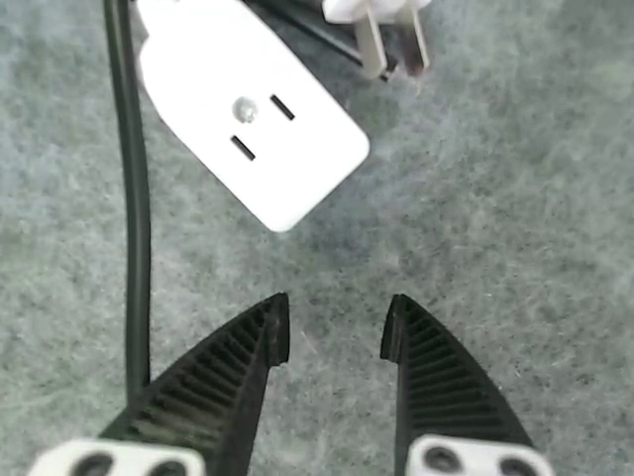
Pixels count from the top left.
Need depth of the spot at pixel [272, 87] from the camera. The camera is 0.095 metres from the spot at pixel [272, 87].
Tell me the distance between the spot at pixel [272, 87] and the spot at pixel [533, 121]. Somewhere around 0.072 metres.
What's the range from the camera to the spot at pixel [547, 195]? It's 0.126 metres away.
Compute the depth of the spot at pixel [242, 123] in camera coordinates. About 0.096 metres.
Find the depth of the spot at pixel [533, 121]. 0.120 metres or so.
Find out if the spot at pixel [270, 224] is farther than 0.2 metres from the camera No.
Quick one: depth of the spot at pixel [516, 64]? 0.116 metres.
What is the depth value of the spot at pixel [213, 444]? Around 0.074 metres.
